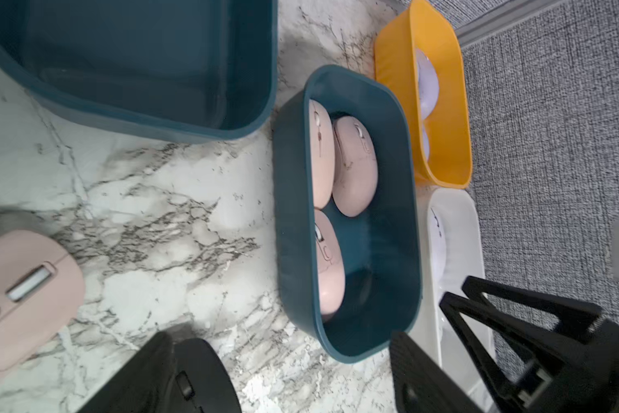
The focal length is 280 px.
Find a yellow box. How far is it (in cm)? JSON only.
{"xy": [454, 145], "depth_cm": 42.5}
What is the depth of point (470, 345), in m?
0.18
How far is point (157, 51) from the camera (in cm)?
21.4
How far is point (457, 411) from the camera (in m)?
0.06
